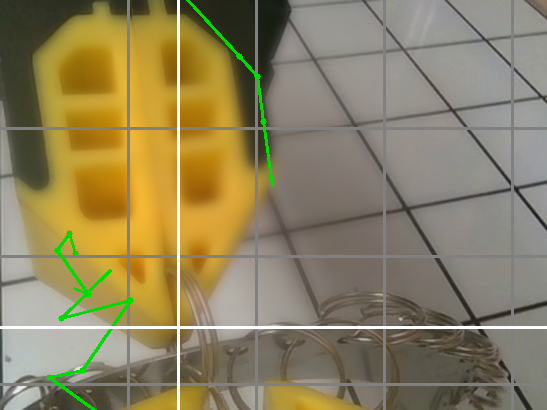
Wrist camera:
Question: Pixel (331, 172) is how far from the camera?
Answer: Around 17.3 inches.

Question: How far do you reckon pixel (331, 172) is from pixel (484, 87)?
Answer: roughly 8.2 inches

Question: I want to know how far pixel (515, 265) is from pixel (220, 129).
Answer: The distance is about 13.7 inches.

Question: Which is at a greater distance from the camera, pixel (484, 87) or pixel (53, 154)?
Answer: Pixel (484, 87).

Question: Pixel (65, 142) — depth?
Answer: 3.7 inches.

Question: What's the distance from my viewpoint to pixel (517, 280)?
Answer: Its depth is about 15.4 inches.

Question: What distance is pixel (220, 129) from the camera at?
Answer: Roughly 4.3 inches from the viewpoint.

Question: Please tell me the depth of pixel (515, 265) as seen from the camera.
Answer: Maybe 15.7 inches.

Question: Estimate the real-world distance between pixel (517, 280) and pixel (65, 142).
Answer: Approximately 14.5 inches.

